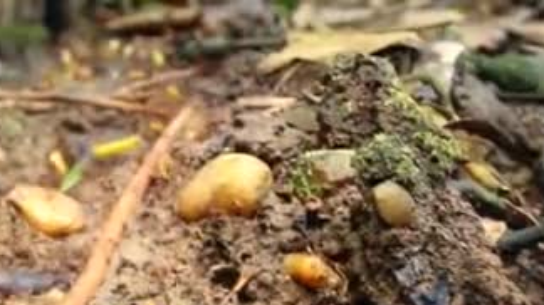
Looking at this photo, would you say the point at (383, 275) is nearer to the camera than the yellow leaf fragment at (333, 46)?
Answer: Yes
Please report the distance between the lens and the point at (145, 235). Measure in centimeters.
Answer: 56.0 centimeters
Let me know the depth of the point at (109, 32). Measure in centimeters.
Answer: 77.5 centimeters
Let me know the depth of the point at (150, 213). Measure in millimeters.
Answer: 571 millimeters
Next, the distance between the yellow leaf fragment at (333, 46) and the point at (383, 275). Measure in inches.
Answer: 6.7 inches
